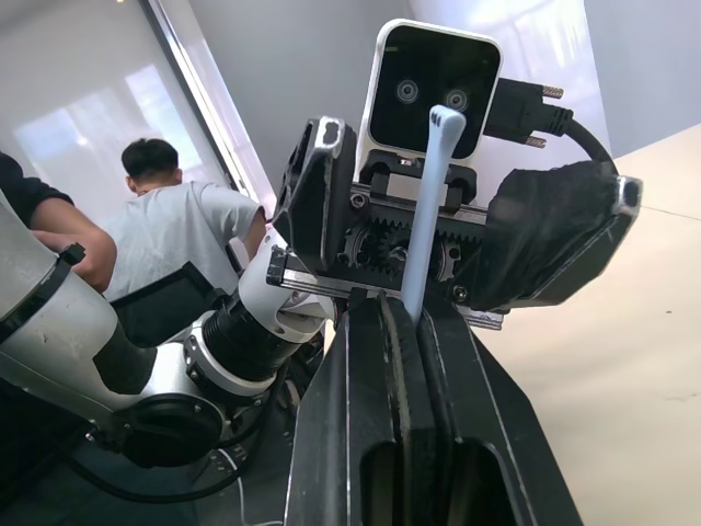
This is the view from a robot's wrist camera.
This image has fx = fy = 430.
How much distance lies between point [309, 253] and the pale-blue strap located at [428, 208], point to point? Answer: Approx. 3.7 centimetres.
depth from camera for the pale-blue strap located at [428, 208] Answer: Approx. 8.6 centimetres.
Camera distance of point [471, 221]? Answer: Approx. 13.3 centimetres.
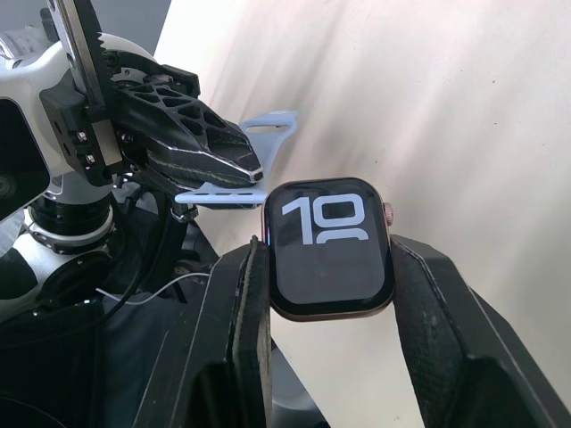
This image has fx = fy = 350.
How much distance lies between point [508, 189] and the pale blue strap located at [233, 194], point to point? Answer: Approx. 10.5 centimetres.
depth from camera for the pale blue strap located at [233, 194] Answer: Approx. 11.8 centimetres.
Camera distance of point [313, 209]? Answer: Approx. 10.0 centimetres.
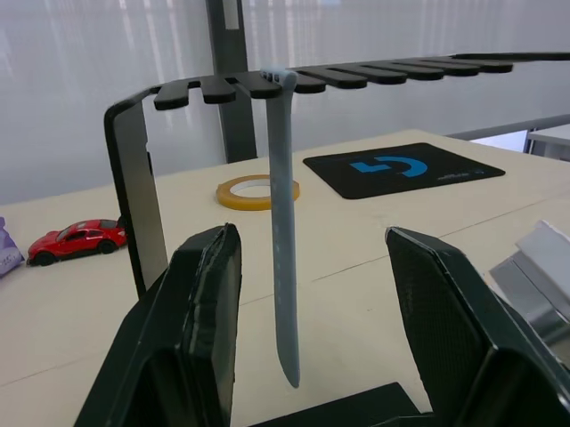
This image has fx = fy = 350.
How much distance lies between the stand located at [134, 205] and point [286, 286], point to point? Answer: Approx. 5.8 centimetres.
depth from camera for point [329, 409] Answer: Approx. 18.2 centimetres.
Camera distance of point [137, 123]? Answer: Approx. 8.4 centimetres.
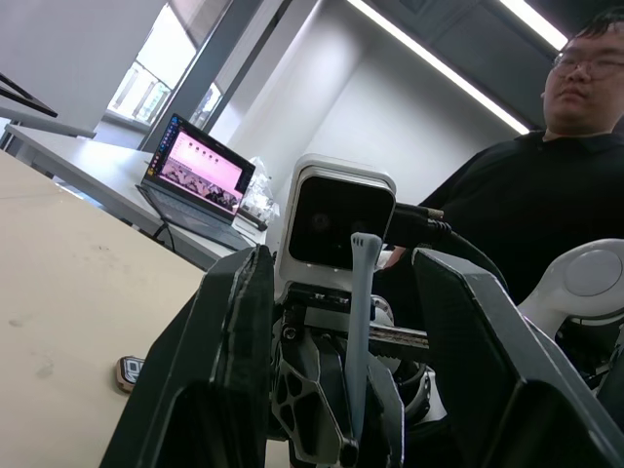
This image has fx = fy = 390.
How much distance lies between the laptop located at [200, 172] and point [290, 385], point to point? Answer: Approx. 133.2 centimetres.
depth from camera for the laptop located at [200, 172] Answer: Approx. 135.9 centimetres.
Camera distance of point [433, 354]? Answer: Approx. 8.7 centimetres.
